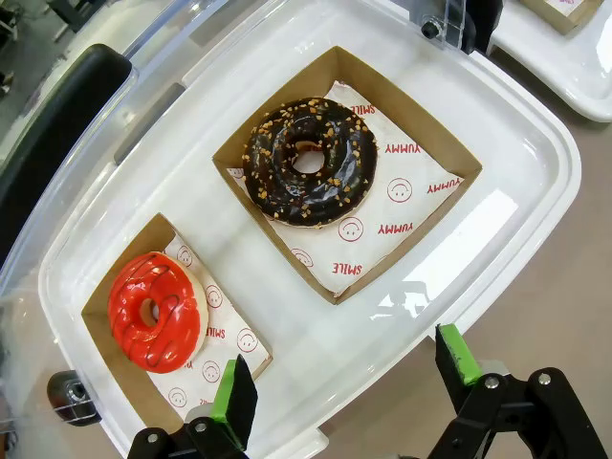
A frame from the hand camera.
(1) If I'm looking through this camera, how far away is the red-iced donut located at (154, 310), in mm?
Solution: 253 mm
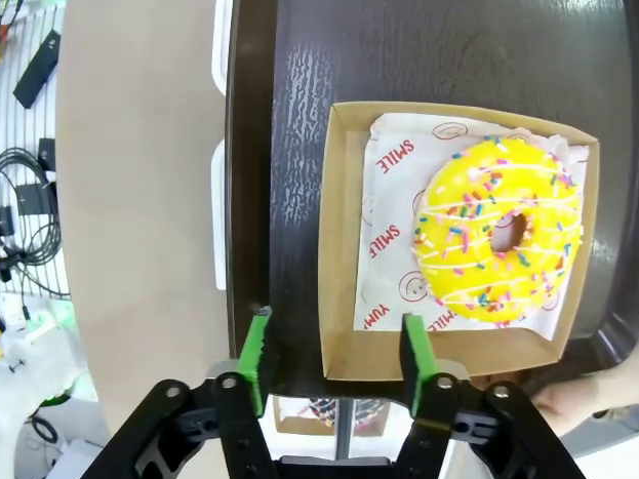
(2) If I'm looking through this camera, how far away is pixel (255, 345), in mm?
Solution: 123 mm
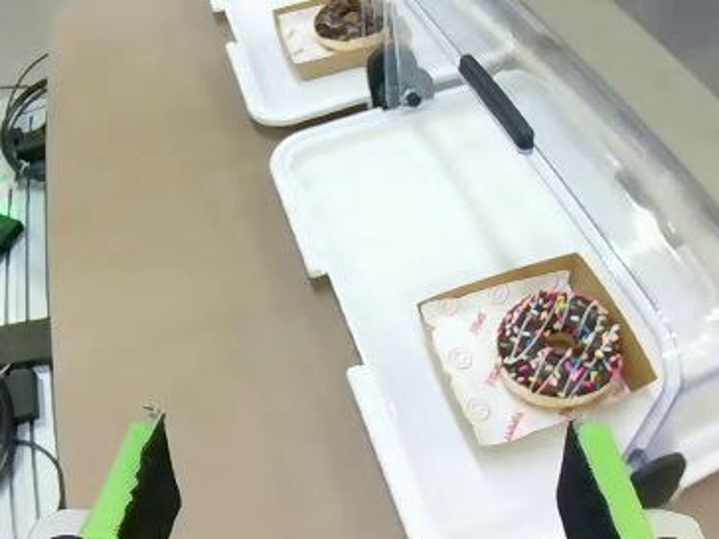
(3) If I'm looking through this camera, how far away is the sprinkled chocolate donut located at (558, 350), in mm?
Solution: 500 mm
